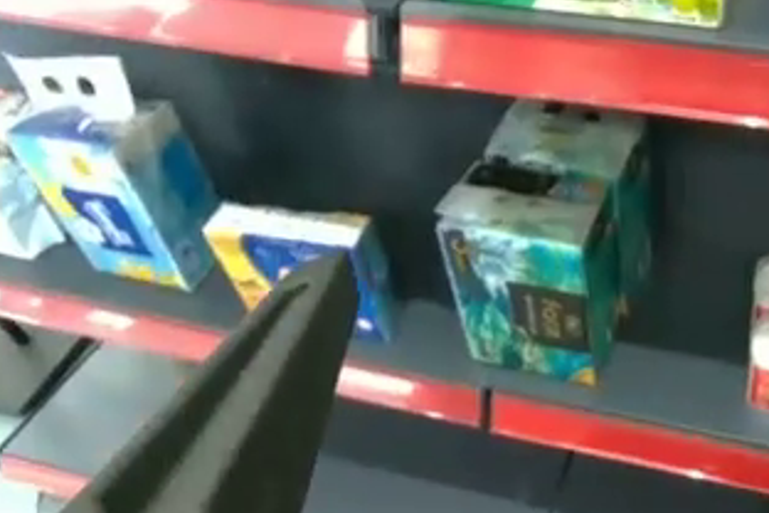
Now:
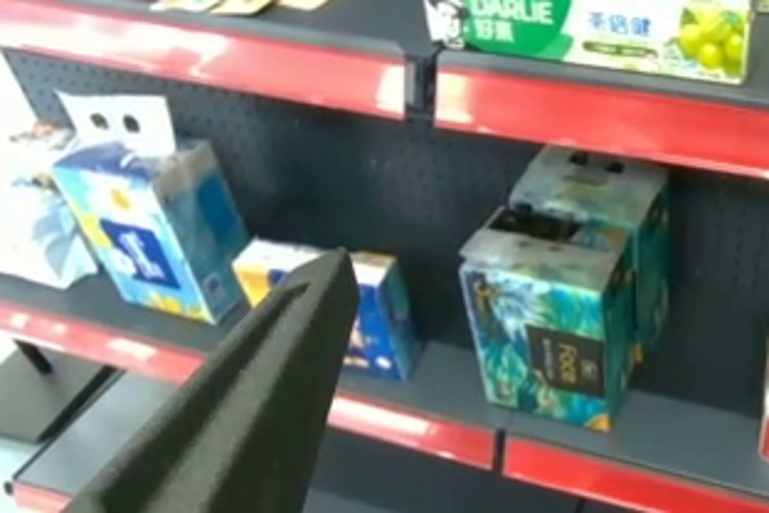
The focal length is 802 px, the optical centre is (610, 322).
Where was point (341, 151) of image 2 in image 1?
[309, 107]
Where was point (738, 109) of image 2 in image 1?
[716, 54]
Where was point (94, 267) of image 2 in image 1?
[61, 236]
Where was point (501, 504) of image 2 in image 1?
[490, 458]
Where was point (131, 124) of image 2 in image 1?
[86, 87]
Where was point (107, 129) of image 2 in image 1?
[60, 92]
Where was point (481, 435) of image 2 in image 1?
[468, 394]
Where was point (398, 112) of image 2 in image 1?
[364, 67]
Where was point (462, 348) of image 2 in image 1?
[443, 307]
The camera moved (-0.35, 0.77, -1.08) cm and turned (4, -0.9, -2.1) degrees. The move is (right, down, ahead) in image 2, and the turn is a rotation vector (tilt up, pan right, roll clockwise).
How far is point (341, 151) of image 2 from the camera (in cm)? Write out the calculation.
Match in image 1: (309, 107)
Lens distortion: small
With the camera's turn undone = (309, 107) rotated by (-4, 0.9, 2.1) degrees = (335, 157)
Disparity in x = 335 − 341 = -6 px, too small to triangulate
Estimated depth ≈ 92.4 cm
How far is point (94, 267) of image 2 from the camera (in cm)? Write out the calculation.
Match in image 1: (61, 236)
Lens distortion: small
With the camera's turn undone = (61, 236) rotated by (-4, 0.9, 2.1) degrees = (85, 273)
Disparity in x = 85 − 94 = -9 px, too small to triangulate
Estimated depth ≈ 92.3 cm
